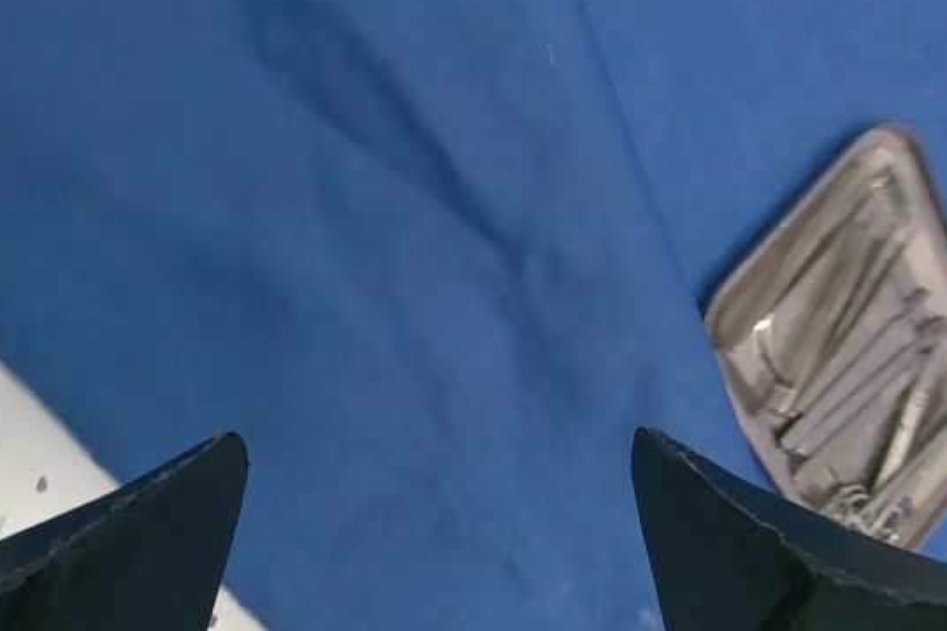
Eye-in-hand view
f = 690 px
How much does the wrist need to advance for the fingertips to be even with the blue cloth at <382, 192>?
12.1 cm.
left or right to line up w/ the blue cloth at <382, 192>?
Left.
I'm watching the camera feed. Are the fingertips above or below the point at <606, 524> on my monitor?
Above.
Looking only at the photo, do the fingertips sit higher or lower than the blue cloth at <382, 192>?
Lower.
